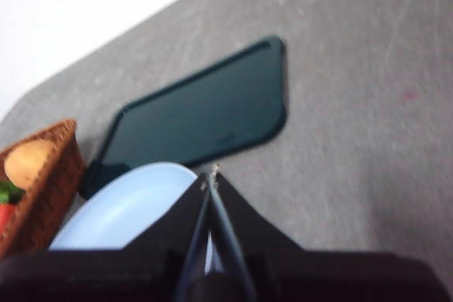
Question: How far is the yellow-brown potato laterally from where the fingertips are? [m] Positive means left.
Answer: 0.22

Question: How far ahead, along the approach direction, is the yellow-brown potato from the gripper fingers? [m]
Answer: 0.27

